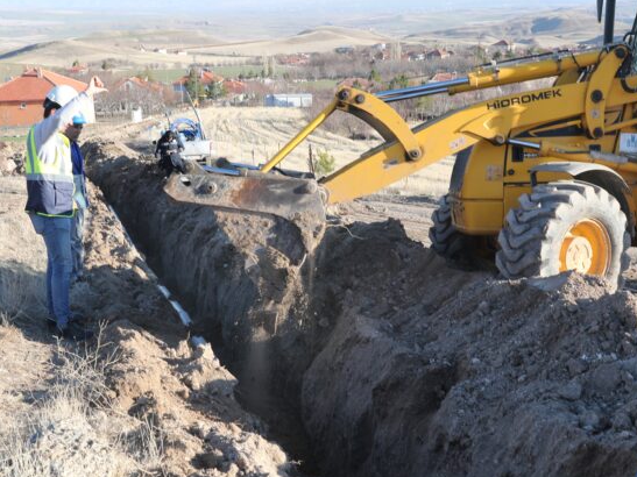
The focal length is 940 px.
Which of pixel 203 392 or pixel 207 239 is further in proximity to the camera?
pixel 207 239

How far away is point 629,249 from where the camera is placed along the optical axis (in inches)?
301

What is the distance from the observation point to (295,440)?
26.1 ft

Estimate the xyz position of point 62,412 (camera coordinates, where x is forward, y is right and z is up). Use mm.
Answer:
(5797, -1609, -1093)

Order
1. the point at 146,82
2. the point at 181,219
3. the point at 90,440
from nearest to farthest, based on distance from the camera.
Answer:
1. the point at 90,440
2. the point at 181,219
3. the point at 146,82

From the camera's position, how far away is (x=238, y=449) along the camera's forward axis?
5.56 metres

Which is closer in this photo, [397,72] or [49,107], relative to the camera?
[49,107]

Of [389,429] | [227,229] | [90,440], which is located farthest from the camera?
[227,229]

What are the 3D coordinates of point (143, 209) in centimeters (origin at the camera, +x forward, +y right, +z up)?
(1569, -293, 47)

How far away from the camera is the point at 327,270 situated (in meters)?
9.37

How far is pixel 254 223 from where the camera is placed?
11135 mm

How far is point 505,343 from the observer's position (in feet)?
21.6

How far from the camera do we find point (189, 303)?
1154 centimetres

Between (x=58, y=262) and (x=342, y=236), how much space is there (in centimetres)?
304

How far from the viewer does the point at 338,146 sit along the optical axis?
36.5 meters

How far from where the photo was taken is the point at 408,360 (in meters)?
7.16

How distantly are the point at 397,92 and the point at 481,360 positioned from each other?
2.50 meters

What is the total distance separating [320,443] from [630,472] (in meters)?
3.53

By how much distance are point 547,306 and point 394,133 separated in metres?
2.14

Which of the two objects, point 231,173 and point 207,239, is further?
point 207,239

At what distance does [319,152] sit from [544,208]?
18746 mm

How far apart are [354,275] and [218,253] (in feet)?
7.86

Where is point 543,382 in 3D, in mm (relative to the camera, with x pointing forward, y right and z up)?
(5957, 1436, -920)
